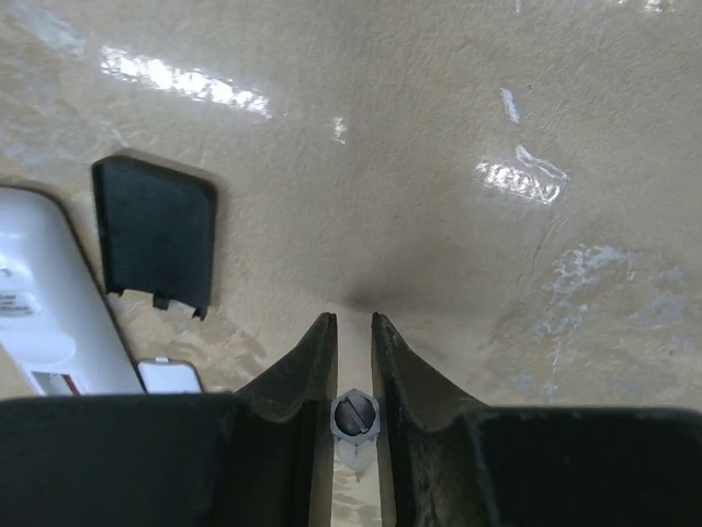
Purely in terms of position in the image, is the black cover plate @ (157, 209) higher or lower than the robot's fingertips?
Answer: Higher.
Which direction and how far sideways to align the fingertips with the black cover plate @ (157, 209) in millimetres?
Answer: Left 65 millimetres.
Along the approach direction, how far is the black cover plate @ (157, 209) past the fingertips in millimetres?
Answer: Around 23 millimetres.
